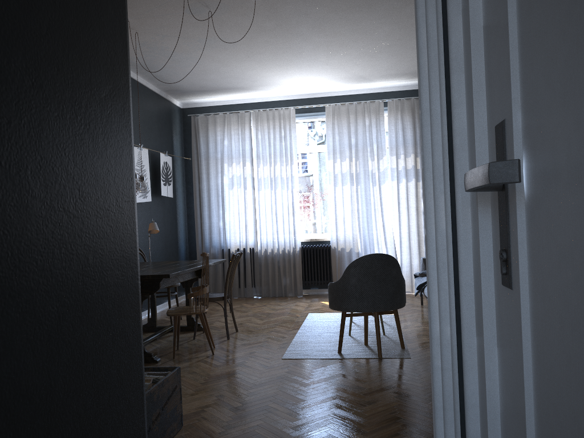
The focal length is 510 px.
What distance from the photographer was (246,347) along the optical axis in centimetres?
444

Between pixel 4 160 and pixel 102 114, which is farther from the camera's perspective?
pixel 102 114

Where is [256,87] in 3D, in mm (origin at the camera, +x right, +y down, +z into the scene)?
(-498, -1951, 7071)

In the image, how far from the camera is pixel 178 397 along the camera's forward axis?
266cm

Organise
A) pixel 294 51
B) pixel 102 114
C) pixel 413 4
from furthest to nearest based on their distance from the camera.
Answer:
pixel 294 51 → pixel 413 4 → pixel 102 114

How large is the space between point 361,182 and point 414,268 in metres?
1.45

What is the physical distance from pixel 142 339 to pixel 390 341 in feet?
9.17

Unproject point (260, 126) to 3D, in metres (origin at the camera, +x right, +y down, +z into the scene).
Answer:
(-0.47, -1.48, 7.47)

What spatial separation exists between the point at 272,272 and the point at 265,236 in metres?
0.54

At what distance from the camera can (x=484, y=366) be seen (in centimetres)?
72

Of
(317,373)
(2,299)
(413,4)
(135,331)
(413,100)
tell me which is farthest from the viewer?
(413,100)

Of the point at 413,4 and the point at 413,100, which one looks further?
the point at 413,100

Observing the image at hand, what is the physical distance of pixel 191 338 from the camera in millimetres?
4909

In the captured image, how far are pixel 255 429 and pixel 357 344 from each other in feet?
6.16

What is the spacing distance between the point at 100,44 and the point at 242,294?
234 inches

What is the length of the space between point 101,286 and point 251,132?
5971 millimetres

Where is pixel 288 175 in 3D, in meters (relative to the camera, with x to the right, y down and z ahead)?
(-0.05, -0.75, 7.41)

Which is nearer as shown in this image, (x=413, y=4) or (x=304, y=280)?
(x=413, y=4)

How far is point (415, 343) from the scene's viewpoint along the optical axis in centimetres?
430

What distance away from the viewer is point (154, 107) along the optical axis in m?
6.82

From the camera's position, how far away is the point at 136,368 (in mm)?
2036

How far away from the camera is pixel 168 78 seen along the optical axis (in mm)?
6483

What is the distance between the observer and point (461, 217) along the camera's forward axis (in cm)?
77
